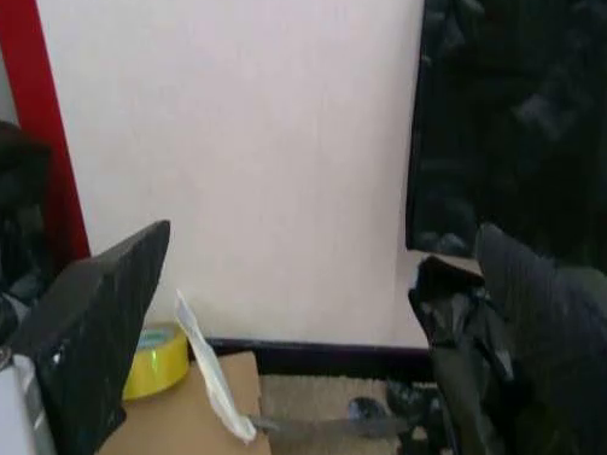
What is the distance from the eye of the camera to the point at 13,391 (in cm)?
6.1

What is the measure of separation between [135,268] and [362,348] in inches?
21.80

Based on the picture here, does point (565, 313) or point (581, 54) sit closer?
point (565, 313)

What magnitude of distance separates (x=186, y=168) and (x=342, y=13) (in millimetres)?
246

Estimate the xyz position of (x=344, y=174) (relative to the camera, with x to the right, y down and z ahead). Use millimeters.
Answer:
(55, -52, 515)

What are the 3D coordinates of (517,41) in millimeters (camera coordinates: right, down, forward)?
(219, -143, 404)

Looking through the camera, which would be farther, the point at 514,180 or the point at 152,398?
the point at 152,398

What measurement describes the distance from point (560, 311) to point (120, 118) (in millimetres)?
517

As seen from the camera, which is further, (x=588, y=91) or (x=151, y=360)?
(x=151, y=360)

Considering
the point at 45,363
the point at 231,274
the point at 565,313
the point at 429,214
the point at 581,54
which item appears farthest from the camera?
the point at 231,274

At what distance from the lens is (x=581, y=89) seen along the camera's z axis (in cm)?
39.8

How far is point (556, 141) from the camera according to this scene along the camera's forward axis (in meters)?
0.420

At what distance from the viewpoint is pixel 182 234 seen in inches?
21.80

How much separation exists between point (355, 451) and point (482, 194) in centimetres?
31.3

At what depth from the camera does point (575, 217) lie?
1.435 ft

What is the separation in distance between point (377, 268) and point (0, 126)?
1.976 feet

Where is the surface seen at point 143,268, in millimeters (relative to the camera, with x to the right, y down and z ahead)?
(-45, 9, 106)

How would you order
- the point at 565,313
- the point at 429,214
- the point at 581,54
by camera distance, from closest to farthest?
1. the point at 565,313
2. the point at 581,54
3. the point at 429,214

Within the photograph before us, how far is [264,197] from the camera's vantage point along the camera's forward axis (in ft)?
1.739

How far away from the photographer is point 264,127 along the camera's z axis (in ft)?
1.624

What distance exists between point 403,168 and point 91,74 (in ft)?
1.337

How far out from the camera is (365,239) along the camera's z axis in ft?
1.801

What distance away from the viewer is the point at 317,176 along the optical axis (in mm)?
517
